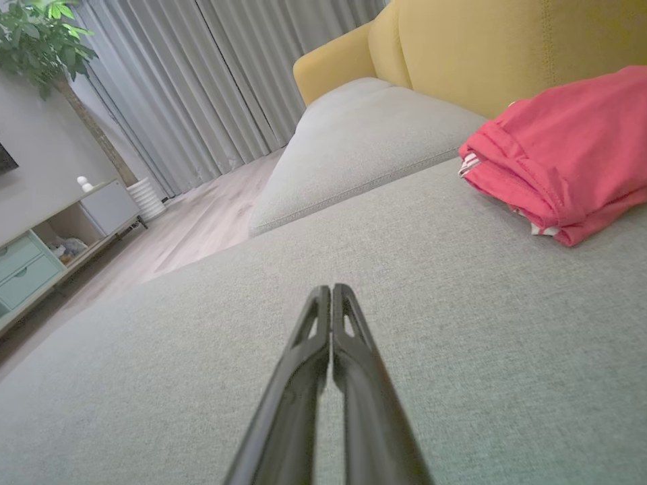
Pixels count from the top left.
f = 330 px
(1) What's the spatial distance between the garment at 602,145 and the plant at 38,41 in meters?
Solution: Around 3.61 m
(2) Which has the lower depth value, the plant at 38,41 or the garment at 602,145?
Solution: The garment
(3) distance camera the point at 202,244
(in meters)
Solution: Around 1.92 m
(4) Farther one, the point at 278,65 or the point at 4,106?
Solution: The point at 278,65
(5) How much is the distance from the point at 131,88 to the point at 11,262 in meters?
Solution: Around 2.38 m
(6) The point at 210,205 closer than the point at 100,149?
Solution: Yes
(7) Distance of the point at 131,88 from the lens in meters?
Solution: Around 3.51 m
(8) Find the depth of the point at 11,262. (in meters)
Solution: Around 1.84 m
